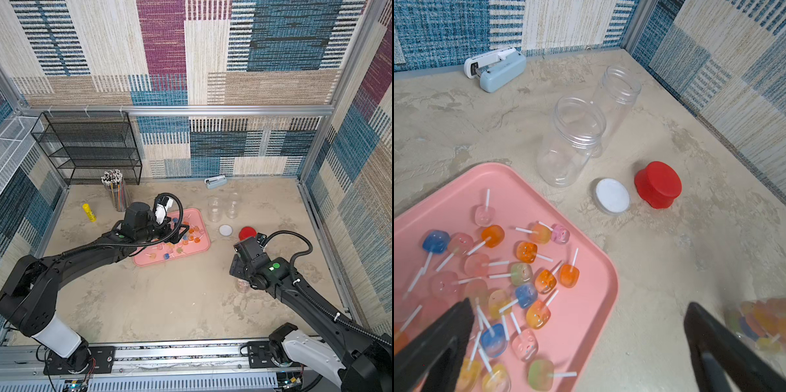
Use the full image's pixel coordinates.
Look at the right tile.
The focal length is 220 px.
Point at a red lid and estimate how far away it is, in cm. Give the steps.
Position in the image: (657, 183)
Opposite edges: (644, 200), (672, 168)
Apparent span = sqrt((672 - 644)^2 + (200 - 168)^2) = 43 px
True span: about 7.1 cm
Depth = focal length * true span / apparent span = 220 * 7.1 / 43 = 36.3 cm
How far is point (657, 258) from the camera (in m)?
0.301
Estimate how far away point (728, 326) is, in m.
0.278
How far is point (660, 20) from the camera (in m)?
0.571
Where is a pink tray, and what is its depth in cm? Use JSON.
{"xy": [591, 305], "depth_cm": 24.0}
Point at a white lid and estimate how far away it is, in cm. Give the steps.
Position in the image: (612, 196)
Opposite edges: (591, 196), (630, 196)
Apparent span = 630 - 591 = 39 px
True span: about 5.9 cm
Depth = focal length * true span / apparent span = 220 * 5.9 / 39 = 33.3 cm
